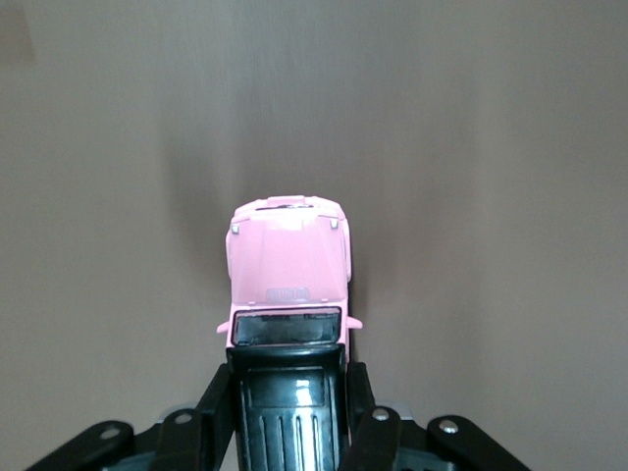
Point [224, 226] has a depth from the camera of 6.8 in.
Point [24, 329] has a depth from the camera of 7.0 in.
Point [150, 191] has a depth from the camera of 6.7 in.
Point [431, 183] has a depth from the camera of 6.8 in.
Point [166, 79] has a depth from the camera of 6.4 in.
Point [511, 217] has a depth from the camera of 6.9 in.
